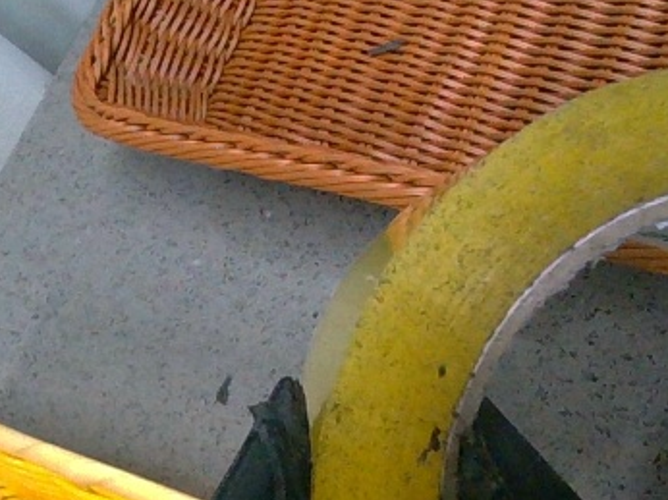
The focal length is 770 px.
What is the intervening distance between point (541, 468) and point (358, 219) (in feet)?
0.843

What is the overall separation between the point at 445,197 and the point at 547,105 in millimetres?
237

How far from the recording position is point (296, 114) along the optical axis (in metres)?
0.358

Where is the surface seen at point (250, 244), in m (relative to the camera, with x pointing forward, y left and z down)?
(0.353, 0.039, -0.002)

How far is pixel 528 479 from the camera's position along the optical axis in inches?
3.09

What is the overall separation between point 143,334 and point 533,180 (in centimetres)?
29.6

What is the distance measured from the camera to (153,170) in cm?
39.9

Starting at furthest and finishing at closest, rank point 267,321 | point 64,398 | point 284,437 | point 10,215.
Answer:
point 10,215 → point 64,398 → point 267,321 → point 284,437

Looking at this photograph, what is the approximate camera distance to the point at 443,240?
87 millimetres

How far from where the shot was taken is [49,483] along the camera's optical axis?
27.7 cm

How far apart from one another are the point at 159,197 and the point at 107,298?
0.187ft

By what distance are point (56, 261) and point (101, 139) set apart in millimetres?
74

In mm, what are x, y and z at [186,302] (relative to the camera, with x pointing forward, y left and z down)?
(355, 69, 24)

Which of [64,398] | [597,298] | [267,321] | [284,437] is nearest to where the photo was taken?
[284,437]

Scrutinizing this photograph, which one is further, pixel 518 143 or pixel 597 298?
pixel 597 298

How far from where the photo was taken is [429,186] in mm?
251

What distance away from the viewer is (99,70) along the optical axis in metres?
0.346

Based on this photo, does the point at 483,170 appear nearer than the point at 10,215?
Yes

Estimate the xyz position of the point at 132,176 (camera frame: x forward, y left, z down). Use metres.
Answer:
(0.404, 0.107, -0.039)

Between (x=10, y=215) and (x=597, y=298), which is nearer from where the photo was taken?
(x=597, y=298)

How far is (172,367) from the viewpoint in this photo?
1.126 ft

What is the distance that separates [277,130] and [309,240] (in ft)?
0.187

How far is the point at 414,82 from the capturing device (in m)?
0.339
